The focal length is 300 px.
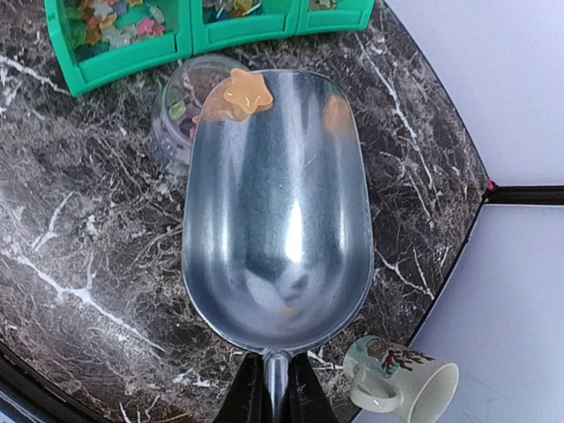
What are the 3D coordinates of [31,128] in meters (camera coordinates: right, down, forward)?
(-0.235, -0.081, 0.219)

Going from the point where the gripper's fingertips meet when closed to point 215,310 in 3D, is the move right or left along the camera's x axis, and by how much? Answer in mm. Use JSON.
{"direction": "left", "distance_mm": 19}

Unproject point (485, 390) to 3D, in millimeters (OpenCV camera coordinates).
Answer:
(322, 273, 326)

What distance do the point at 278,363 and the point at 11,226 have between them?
28.8cm

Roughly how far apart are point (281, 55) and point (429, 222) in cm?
33.5

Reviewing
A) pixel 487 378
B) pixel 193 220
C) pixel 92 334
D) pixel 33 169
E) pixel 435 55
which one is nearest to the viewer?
pixel 193 220

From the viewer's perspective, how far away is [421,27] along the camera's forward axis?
0.417 metres

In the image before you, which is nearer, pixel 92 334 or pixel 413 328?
pixel 92 334

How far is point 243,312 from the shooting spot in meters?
0.092

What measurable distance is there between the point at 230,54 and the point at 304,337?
0.307 metres

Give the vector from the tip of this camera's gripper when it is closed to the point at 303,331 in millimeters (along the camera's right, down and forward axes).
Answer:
(9, -14, -3)

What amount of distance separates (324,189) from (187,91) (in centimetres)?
11.1

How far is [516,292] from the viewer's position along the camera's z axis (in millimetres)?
400

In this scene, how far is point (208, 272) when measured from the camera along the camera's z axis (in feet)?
0.308

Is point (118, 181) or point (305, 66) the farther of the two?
point (305, 66)

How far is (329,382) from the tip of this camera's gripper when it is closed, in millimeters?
338

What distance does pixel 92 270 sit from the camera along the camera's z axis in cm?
25.1

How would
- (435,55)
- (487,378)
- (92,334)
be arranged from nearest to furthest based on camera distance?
(92,334), (487,378), (435,55)

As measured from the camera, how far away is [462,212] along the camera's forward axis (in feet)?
1.583

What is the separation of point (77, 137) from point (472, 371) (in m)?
0.617

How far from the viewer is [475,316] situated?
17.09 inches

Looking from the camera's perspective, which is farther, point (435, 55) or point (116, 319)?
point (435, 55)

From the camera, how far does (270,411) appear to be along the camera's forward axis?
62 millimetres

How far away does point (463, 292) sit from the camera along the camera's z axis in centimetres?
49.0

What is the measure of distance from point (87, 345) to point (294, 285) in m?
0.269

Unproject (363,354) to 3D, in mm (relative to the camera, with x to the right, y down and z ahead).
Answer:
(115, 184, 348)

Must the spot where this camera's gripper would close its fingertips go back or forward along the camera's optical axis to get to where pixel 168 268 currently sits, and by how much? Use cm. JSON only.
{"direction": "forward", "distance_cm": 18.9}
